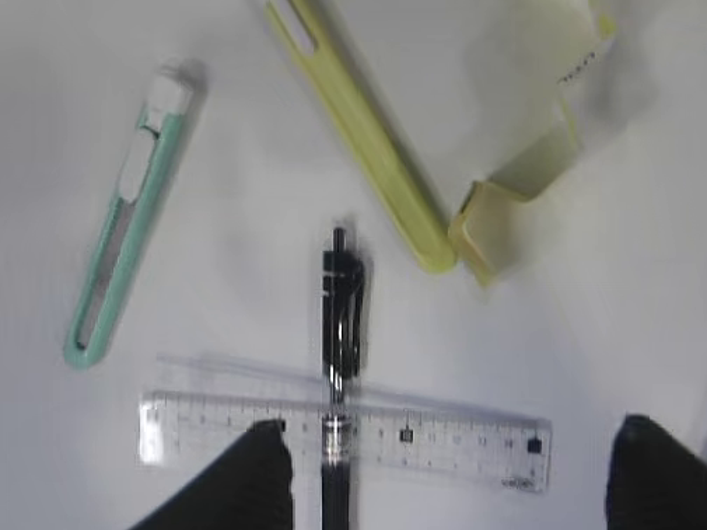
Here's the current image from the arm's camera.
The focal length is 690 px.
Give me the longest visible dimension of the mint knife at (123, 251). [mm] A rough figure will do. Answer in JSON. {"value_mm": 132}
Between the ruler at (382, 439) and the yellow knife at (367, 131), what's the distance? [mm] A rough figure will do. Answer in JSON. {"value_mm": 119}
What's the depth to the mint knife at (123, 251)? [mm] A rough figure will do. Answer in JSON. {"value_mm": 286}
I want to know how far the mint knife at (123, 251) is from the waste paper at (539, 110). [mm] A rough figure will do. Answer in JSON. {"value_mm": 178}
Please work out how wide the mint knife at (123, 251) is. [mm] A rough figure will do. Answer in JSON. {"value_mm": 18}
